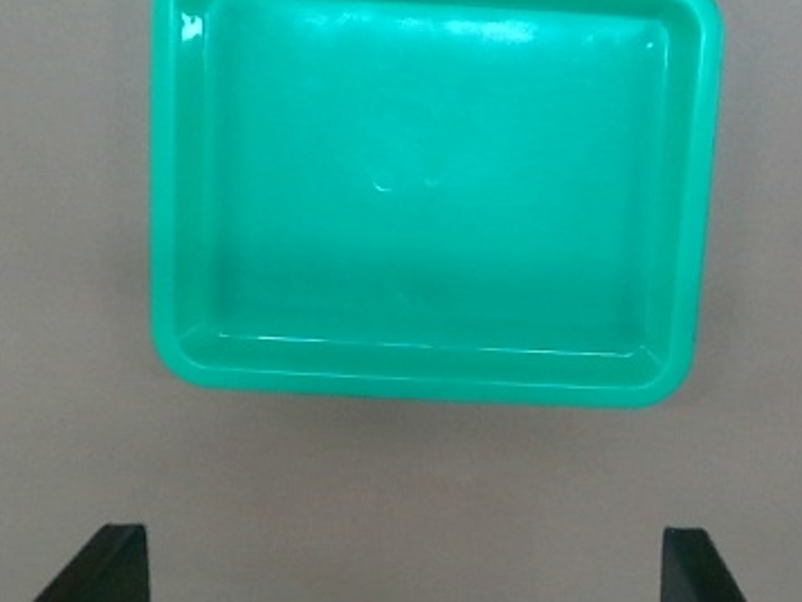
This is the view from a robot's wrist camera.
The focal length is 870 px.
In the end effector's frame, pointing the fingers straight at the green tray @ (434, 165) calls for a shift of 1 cm to the left and 6 cm up.
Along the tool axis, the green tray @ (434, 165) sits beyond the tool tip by 39 cm.
